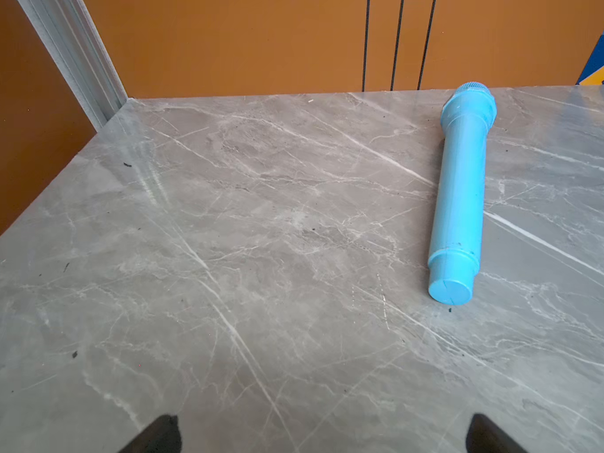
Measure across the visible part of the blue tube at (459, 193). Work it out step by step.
Physical size ~ 3.1 cm
Edge pixels: (438, 191), (483, 196)
Size in the image = sqrt((483 - 438)**2 + (196 - 191)**2) = 45 px
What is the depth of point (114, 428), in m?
0.156
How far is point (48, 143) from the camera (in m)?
0.325
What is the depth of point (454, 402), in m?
0.157
